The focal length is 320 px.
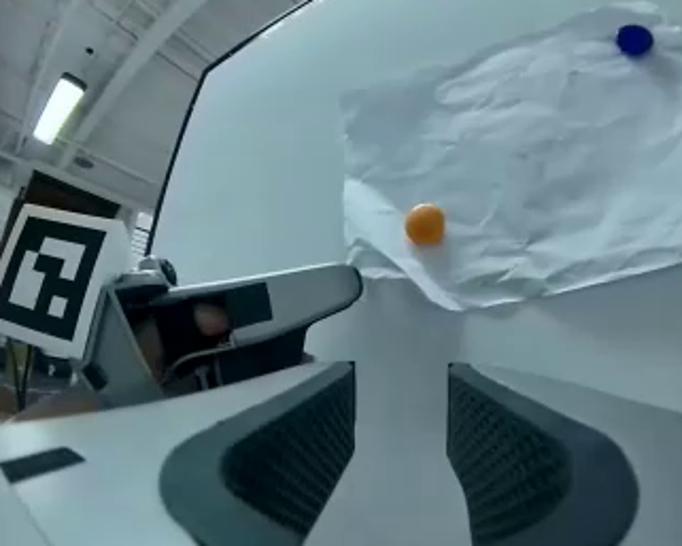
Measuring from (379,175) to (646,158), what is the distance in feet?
0.645

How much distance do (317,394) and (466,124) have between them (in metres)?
0.210

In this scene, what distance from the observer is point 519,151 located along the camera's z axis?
0.179 metres

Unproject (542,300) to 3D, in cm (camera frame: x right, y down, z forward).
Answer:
(11.3, 2.0, 16.3)

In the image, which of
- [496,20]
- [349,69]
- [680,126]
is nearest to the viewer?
[680,126]

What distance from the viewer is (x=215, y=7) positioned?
1.324 metres

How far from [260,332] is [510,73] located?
24.8 centimetres

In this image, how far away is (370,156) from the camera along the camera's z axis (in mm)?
264

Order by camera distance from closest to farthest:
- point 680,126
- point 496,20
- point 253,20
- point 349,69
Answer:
point 680,126 → point 496,20 → point 349,69 → point 253,20

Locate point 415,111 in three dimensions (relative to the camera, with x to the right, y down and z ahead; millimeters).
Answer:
(61, -135, 242)

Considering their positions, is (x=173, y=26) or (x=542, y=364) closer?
(x=542, y=364)

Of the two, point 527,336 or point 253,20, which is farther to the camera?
point 253,20

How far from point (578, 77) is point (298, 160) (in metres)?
0.275

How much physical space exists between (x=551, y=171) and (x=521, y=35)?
0.136 metres

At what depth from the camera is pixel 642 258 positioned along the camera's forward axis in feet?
0.416

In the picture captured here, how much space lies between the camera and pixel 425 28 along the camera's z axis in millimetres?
253

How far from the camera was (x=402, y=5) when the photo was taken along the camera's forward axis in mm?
280

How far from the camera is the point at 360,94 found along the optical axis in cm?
28.0

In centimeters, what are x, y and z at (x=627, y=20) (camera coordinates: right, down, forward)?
(21.3, -18.1, 13.1)

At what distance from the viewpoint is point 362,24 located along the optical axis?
316mm

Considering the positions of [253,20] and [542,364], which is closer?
[542,364]

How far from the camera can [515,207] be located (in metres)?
0.176

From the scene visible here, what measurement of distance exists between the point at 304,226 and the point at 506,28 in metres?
0.260
